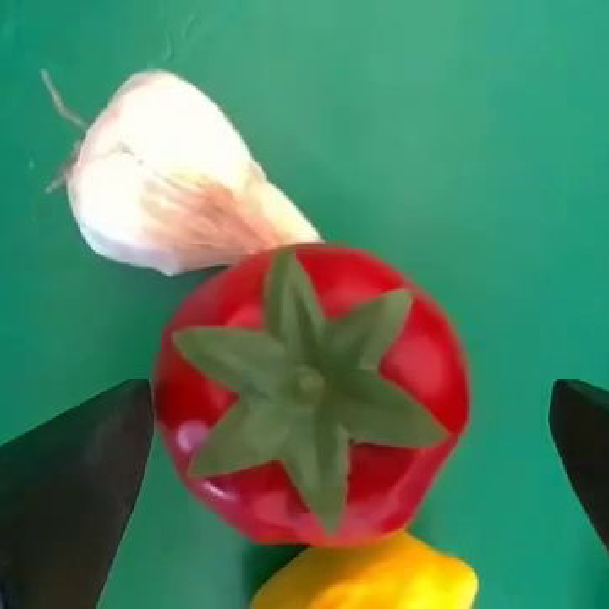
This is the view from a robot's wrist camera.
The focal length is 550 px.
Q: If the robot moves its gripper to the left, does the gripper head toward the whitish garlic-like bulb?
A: yes
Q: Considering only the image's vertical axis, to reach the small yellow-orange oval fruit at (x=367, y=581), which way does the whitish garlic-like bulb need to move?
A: down
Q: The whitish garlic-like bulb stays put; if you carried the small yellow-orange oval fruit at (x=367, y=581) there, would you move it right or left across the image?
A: left
